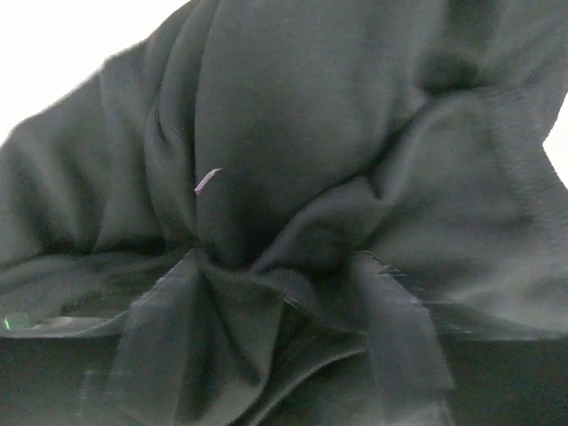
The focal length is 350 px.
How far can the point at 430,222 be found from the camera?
4.88 inches

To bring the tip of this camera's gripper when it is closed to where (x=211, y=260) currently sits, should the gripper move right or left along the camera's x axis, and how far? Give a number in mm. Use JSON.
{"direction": "left", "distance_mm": 23}

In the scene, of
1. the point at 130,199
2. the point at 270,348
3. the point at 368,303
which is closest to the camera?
the point at 368,303

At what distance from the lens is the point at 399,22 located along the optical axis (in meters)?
0.111

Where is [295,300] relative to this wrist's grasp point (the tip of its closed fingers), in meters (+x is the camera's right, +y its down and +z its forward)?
(0.005, 0.007, -0.041)

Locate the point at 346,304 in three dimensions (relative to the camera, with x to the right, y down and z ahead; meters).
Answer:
(0.019, 0.028, 0.108)

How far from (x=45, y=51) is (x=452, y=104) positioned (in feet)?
0.486

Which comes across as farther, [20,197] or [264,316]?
[20,197]

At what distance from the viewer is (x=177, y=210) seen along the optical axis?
0.128m

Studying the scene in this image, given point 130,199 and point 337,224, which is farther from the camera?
point 130,199

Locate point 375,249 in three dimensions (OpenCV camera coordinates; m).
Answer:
(0.031, 0.012, 0.120)

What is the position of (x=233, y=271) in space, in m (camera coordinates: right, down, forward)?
(-0.017, 0.018, 0.116)

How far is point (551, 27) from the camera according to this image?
11.8 cm

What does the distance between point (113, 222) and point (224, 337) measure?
6.6 cm

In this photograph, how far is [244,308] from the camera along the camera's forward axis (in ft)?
0.371

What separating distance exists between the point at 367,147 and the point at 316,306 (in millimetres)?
56

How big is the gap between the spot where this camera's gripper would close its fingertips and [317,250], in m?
0.038

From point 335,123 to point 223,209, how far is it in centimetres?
4.7

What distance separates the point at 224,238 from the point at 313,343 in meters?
0.045

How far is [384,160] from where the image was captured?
0.394 ft

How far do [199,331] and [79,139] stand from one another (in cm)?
9.2

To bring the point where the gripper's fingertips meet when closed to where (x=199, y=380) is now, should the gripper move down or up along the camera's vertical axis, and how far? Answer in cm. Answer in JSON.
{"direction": "down", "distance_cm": 2.6}

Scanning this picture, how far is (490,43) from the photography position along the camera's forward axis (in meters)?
0.119

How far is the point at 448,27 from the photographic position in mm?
116

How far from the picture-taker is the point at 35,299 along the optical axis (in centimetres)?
13.4

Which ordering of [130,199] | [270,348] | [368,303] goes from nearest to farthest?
[368,303]
[270,348]
[130,199]

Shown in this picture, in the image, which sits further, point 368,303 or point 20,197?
point 20,197
